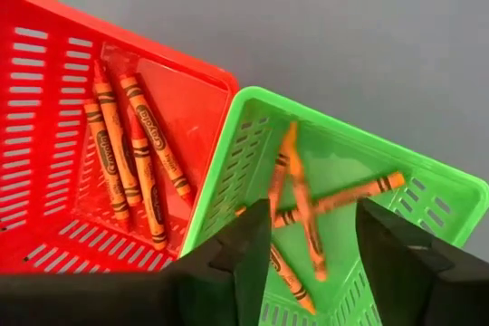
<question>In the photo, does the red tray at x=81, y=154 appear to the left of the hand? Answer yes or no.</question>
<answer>Yes.</answer>
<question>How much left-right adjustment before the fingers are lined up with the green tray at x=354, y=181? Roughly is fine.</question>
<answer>Right 3 centimeters.</answer>
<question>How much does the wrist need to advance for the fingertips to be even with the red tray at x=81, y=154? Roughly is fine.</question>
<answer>Approximately 9 centimeters.</answer>
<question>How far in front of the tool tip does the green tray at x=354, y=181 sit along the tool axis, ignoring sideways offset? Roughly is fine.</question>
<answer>Approximately 7 centimeters.</answer>
